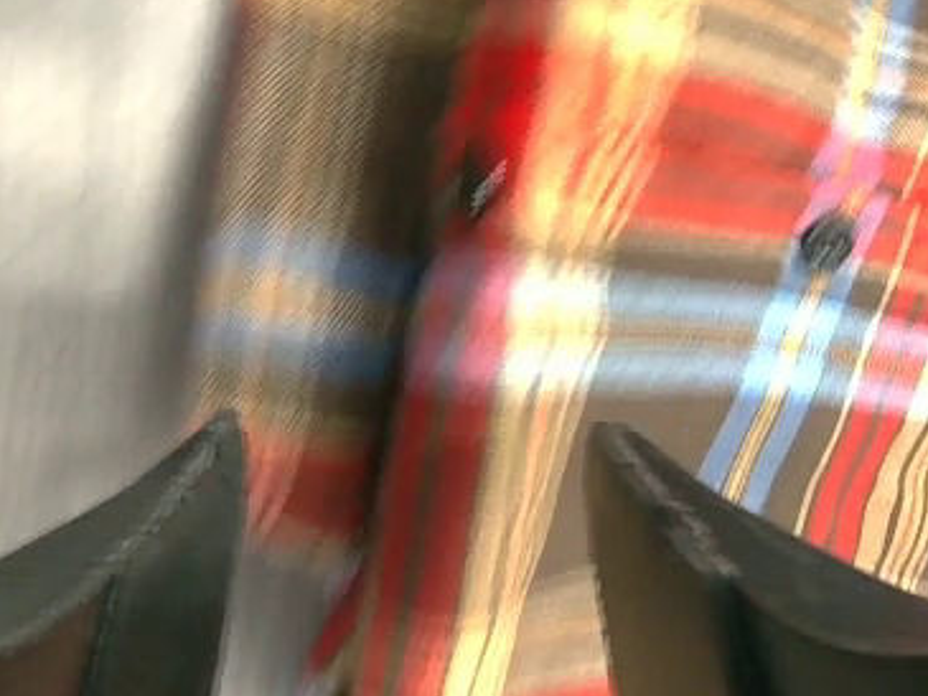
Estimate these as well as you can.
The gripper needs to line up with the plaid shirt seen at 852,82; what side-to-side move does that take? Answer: 0.082 metres right
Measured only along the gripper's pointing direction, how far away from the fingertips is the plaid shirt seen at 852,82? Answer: about 0.074 metres
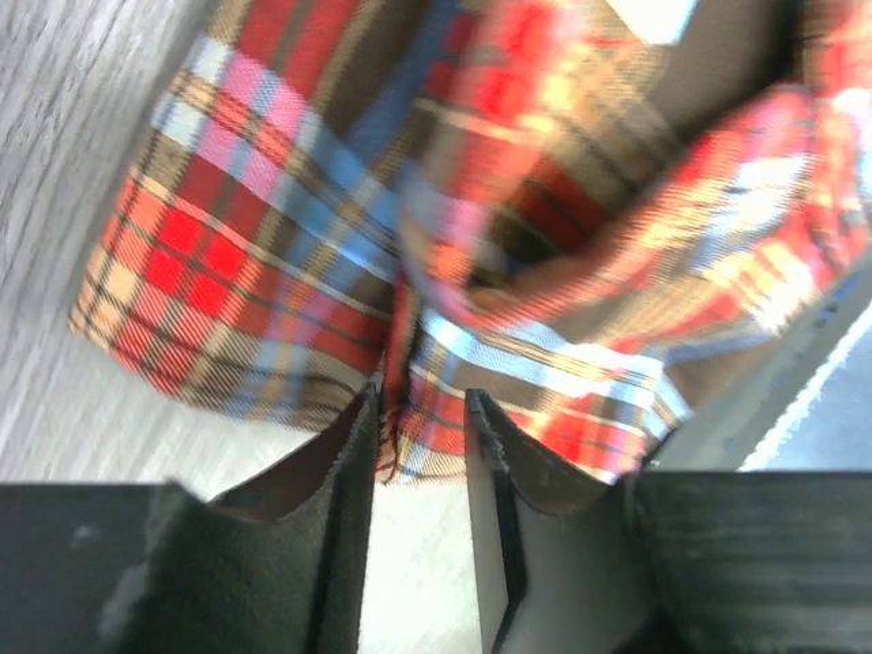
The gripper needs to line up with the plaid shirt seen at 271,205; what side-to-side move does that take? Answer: 0.032 metres left
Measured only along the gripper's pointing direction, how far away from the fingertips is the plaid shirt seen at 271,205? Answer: about 0.012 metres
